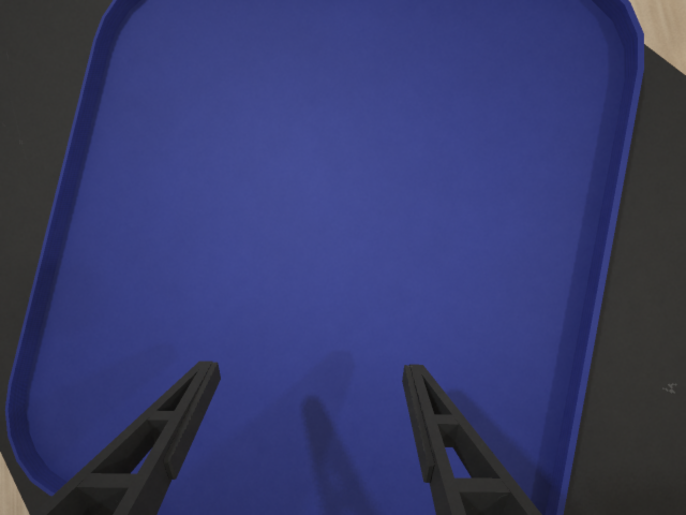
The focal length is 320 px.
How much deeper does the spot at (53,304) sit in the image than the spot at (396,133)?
Around 3.9 centimeters.

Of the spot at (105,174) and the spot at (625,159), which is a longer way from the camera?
The spot at (105,174).

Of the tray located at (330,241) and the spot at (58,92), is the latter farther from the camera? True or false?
True.

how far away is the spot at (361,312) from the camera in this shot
Around 16.1 centimeters.

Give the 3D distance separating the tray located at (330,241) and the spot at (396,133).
Around 6.4 centimeters.

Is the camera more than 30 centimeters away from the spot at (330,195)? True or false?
False.

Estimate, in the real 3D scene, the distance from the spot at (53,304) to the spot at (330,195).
Around 18.9 centimeters.

